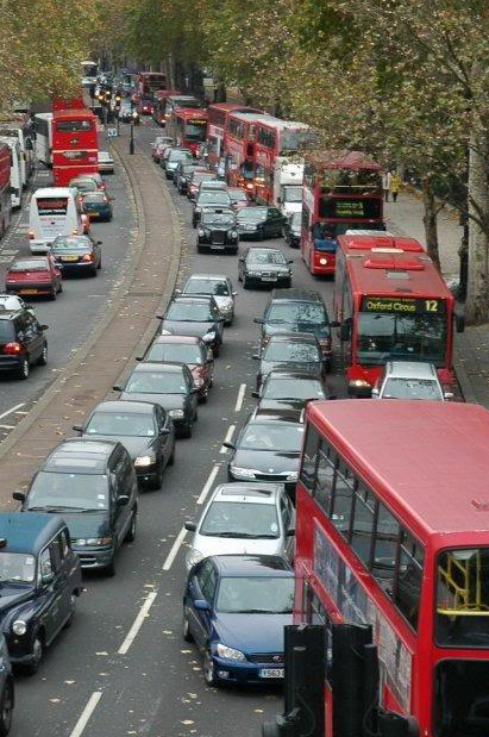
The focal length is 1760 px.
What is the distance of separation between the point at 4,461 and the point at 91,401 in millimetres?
5490

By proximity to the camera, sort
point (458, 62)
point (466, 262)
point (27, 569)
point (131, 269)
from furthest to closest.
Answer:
point (131, 269) → point (466, 262) → point (458, 62) → point (27, 569)

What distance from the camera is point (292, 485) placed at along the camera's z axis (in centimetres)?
2804

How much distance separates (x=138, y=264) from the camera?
5856 cm

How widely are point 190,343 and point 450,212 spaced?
2636 cm

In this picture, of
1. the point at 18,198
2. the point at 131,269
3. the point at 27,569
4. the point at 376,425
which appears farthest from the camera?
the point at 18,198

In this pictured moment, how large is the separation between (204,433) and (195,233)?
107ft

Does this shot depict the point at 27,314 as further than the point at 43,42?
No

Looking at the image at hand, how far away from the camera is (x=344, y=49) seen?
49072 millimetres

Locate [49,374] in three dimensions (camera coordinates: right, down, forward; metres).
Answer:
(-4.50, 0.14, 40.59)

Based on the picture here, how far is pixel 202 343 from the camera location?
3898cm

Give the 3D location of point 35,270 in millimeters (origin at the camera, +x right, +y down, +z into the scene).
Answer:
(-6148, -2861, 51483)

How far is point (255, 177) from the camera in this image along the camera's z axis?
74598 millimetres

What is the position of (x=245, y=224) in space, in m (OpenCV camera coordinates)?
(0.05, -5.36, 65.40)

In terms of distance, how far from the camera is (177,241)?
64310 mm

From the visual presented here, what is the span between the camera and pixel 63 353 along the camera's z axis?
43.3 m

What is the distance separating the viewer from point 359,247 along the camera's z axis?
132ft

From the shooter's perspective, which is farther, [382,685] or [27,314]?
[27,314]

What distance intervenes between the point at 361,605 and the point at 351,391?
2096 cm

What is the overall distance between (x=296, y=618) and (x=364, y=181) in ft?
117

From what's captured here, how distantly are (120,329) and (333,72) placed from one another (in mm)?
9400

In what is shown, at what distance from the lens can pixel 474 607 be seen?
1169 centimetres
